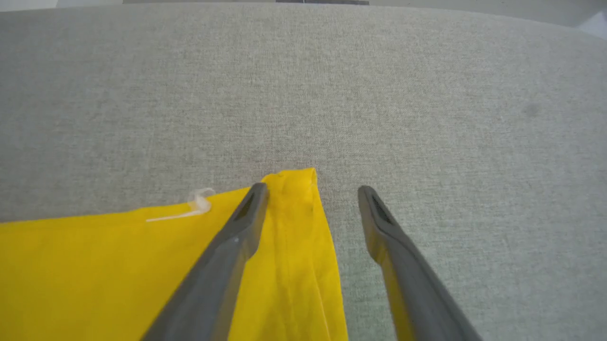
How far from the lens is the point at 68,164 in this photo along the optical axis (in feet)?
0.383

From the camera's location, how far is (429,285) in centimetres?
6.1

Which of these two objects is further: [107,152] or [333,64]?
[333,64]

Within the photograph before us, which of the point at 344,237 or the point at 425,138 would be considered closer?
the point at 344,237

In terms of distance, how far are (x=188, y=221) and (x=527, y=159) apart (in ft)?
0.652

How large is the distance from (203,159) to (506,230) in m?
0.169

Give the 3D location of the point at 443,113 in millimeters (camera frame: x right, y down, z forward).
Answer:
(87, -35, 145)

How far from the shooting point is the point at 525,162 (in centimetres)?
14.0

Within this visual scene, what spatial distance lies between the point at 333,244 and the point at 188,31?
0.163 metres

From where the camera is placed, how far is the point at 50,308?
9.8 centimetres

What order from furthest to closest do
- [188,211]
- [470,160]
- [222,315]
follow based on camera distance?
[470,160] > [188,211] > [222,315]

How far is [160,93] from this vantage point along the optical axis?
5.28 inches

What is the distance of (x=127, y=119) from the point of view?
0.127m

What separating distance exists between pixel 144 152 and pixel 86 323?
8.2 cm

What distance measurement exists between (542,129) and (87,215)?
27.1 centimetres

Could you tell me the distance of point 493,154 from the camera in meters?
0.139

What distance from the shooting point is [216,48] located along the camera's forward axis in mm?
149

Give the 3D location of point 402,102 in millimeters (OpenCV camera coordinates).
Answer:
(61, -42, 145)

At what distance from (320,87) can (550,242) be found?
16.0 centimetres

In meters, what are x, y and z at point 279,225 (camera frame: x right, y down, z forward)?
(-0.012, 0.028, 0.118)

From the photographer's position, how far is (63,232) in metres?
0.109

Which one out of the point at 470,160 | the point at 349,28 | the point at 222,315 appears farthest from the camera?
the point at 349,28

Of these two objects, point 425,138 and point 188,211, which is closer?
point 188,211
